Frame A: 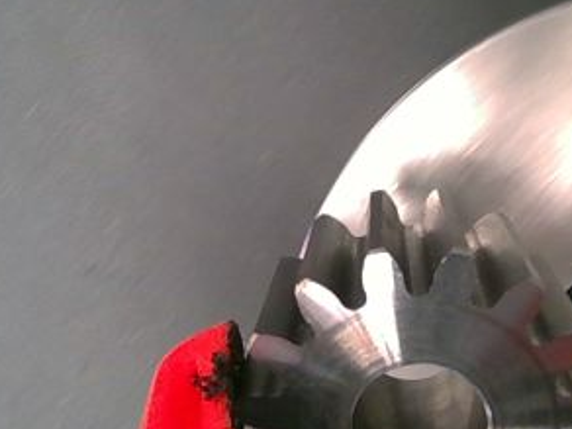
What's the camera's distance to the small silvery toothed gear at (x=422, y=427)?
Roughly 0.085 m.
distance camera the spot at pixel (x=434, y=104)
0.125 m or so.
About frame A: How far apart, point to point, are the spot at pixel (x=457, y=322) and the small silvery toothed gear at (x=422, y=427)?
I get 0.013 m.
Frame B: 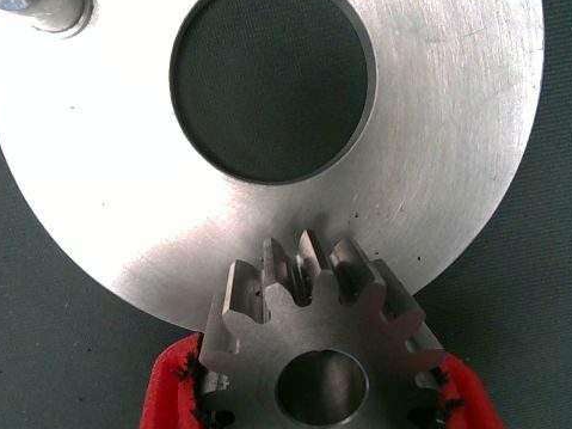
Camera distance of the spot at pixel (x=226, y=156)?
It's about 0.121 m away.
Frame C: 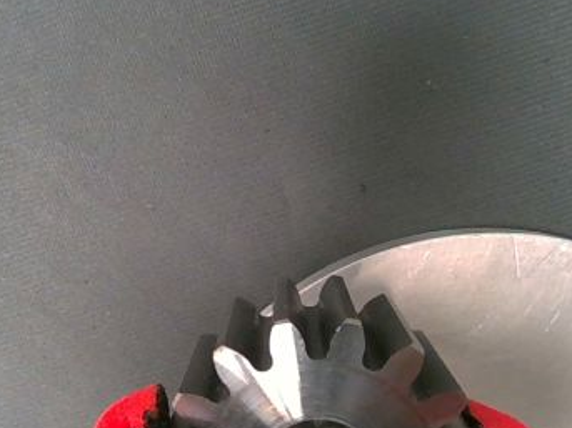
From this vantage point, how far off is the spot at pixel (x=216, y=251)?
Roughly 0.135 m from the viewpoint.
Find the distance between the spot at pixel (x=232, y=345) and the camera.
That's 0.084 m.
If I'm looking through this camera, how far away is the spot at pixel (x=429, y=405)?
It's about 0.082 m away.
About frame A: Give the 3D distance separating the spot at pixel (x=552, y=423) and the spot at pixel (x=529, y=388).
Somewhere around 0.005 m.
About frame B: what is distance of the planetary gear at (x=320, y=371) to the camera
Around 0.083 m.
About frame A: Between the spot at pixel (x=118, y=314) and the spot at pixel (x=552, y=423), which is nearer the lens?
The spot at pixel (x=552, y=423) is in front.
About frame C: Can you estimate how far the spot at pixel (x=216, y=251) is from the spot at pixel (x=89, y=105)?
It's about 0.039 m.
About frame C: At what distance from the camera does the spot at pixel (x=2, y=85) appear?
0.129 m from the camera.
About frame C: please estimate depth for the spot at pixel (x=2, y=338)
0.136 m.
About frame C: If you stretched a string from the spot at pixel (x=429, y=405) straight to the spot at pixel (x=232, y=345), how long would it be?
The distance is about 0.026 m.
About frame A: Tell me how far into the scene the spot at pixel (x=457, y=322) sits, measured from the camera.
0.081 m from the camera.
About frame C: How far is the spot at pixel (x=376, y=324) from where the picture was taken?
The camera is 0.094 m from the spot at pixel (x=376, y=324).
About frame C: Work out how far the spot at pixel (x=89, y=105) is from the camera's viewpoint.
Roughly 0.130 m.
